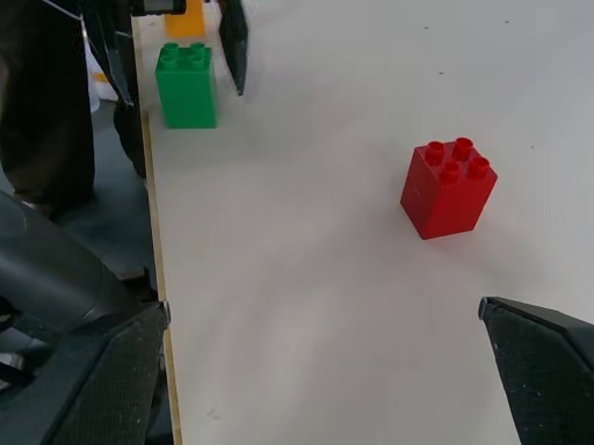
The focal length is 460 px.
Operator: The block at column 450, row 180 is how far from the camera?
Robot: 21.3 centimeters
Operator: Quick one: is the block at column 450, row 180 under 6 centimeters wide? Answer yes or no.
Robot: yes
